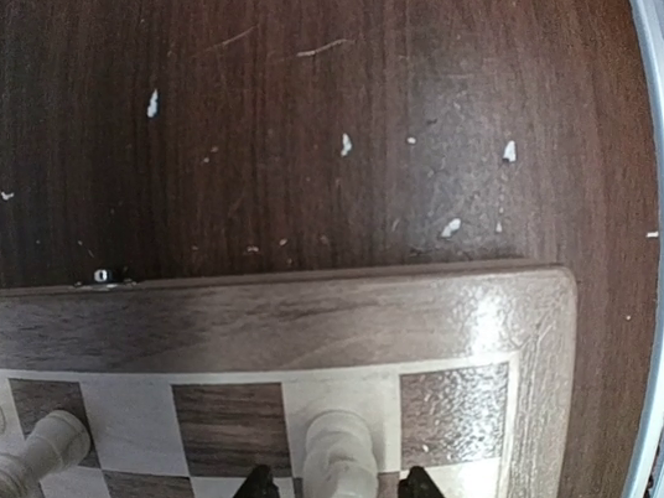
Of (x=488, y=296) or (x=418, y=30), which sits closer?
(x=488, y=296)

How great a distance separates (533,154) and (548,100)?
21 mm

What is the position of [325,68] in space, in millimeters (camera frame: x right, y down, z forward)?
(-2, -57, 123)

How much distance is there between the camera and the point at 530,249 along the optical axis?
0.127 m

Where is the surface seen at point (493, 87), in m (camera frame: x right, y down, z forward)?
(0.053, -0.054, 0.124)

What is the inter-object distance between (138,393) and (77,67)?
0.372 feet

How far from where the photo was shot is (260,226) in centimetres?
12.5

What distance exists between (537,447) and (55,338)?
147mm

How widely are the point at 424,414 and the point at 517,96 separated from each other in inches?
4.10

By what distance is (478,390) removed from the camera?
10.3 centimetres

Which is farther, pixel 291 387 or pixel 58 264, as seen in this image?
pixel 58 264

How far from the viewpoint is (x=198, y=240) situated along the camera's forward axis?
0.412ft

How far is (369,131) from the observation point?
124mm

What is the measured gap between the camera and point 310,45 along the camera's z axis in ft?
0.401

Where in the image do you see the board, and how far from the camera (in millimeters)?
(299, 320), 102 millimeters

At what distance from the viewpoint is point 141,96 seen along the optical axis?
0.403 feet

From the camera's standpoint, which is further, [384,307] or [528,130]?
[528,130]

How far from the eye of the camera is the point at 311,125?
12.4 cm
